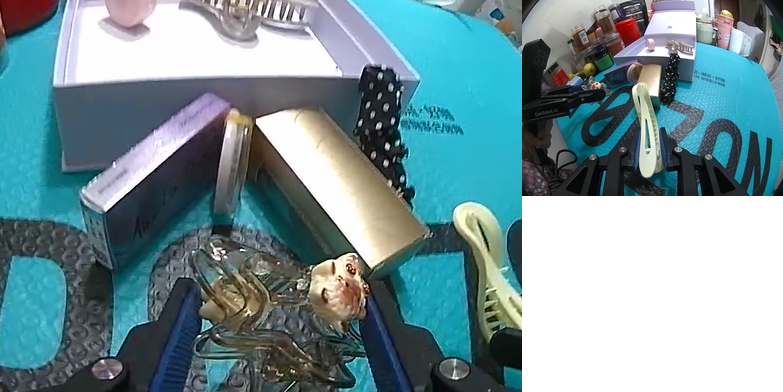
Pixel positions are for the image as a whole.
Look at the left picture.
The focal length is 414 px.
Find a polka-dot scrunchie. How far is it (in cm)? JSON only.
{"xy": [382, 123], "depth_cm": 22.3}
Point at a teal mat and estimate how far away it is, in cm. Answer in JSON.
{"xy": [514, 102], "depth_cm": 40.1}
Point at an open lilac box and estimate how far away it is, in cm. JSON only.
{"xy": [126, 113], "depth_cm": 20.4}
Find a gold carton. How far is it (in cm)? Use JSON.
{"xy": [339, 184], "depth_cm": 20.3}
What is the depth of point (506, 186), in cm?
29.9
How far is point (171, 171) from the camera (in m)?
0.18
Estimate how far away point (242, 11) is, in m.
0.34
